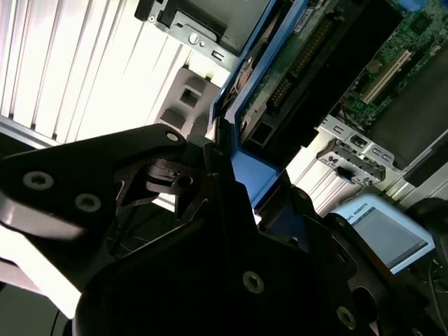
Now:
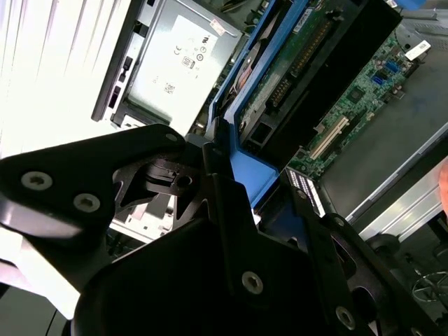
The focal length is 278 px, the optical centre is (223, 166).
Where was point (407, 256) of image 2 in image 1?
hidden
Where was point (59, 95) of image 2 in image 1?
[81, 31]
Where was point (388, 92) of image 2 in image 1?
out of view
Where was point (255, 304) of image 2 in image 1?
on the gripper
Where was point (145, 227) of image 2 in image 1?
hidden
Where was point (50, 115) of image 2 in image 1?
[70, 56]
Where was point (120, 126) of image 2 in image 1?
[169, 26]
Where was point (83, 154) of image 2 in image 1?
on the gripper
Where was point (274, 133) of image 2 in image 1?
moved
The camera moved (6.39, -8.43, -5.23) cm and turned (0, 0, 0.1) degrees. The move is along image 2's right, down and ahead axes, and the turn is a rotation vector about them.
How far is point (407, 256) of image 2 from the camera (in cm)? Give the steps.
In image 1: hidden, so can't triangulate
Depth by eye ~ 168.6 cm
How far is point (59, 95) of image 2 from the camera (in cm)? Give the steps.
In image 1: (81, 31)
Lens distortion: small
Without the rotation = (81, 31) rotated by (0, 0, -0.1) degrees = (81, 31)
Shift in y = 31 - 95 = -64 px
Pixels from centre = 31 - 166 = -135 px
Depth = (focal length * move down - pixels from centre * move ahead) / shift = (278 * (-8.43) - (-135) * (-5.23)) / (-64) = (-2343.54 - 706.05) / (-64) = -3049.59 / (-64) = 47.6 cm
